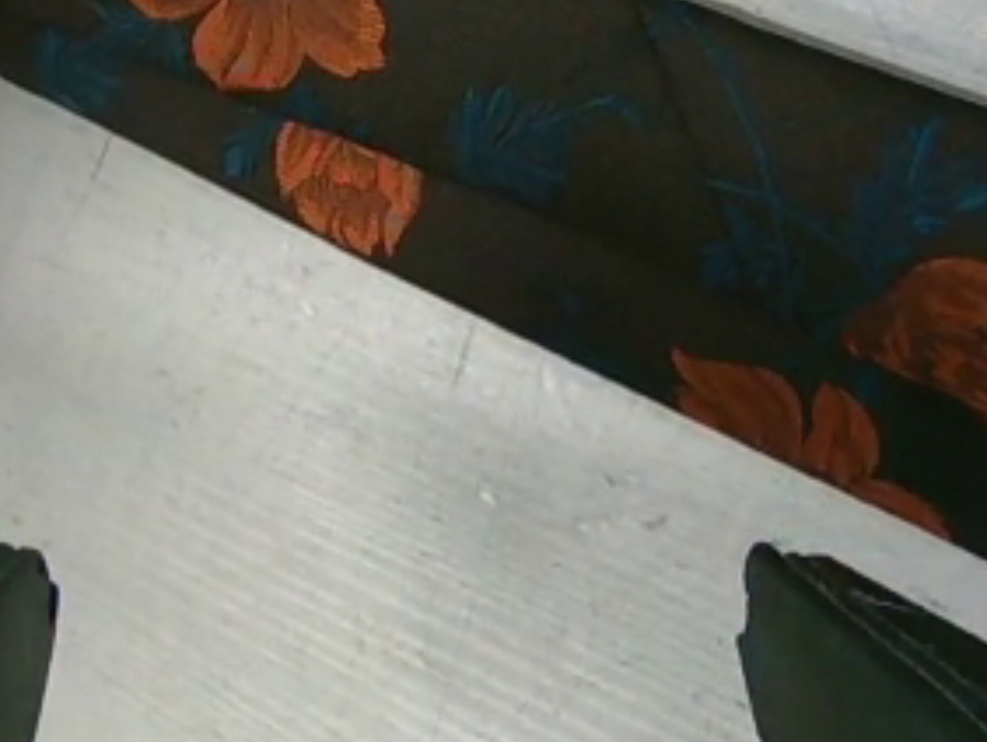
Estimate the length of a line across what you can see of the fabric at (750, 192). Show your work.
Physical size ≈ 4.9 cm
Edge pixels: (655, 398), (815, 52)
Size in pixels = √((815 - 655)² + (398 - 52)²) = 381 px
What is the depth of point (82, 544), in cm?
25.2
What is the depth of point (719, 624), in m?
0.193
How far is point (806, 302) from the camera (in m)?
0.166
